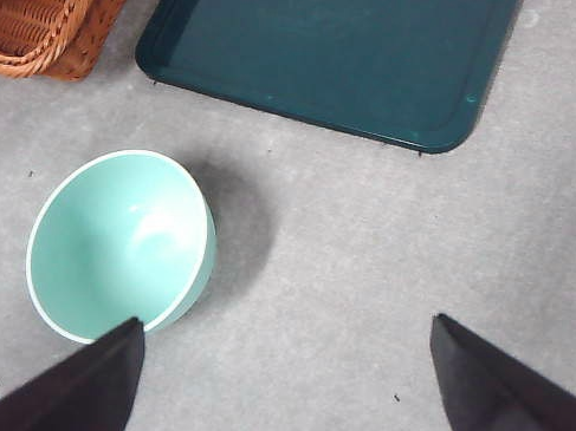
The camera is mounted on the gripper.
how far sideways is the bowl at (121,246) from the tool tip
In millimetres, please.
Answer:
118 to the left
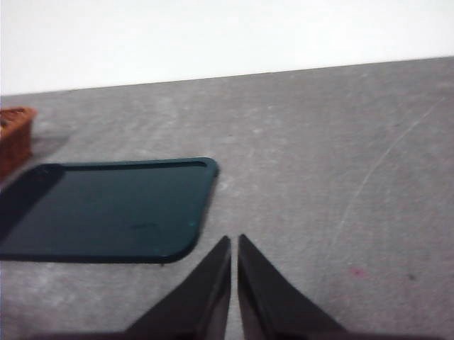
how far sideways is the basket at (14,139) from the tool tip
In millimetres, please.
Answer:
297 to the left
